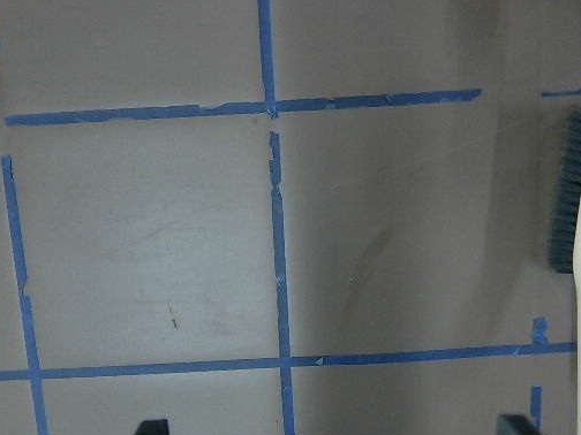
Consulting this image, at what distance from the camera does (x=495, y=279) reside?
1.627 ft

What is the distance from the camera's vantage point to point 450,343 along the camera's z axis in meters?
0.504

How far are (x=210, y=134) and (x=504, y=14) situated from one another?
0.273 meters

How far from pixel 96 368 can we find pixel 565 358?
1.474 feet

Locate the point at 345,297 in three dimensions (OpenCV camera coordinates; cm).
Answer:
(5.1, 7.5, 49.7)

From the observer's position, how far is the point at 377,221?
1.601 feet

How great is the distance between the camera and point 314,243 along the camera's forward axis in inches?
19.30

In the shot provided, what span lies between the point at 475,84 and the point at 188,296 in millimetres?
320

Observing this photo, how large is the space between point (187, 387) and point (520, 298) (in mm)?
327

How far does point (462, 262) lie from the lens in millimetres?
494

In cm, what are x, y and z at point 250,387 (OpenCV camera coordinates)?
(-3.8, 16.4, 50.8)

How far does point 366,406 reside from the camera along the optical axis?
0.512 metres

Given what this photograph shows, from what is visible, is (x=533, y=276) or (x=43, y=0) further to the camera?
(x=533, y=276)

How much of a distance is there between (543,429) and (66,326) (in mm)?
472

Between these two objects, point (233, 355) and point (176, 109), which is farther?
point (233, 355)

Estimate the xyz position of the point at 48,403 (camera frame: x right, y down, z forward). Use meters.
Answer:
(-0.234, 0.180, 0.509)

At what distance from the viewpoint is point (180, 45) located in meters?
0.467

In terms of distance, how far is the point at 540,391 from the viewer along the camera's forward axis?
1.679 ft

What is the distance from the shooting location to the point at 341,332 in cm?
50.2

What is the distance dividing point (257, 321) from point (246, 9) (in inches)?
10.94

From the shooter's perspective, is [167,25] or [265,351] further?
[265,351]
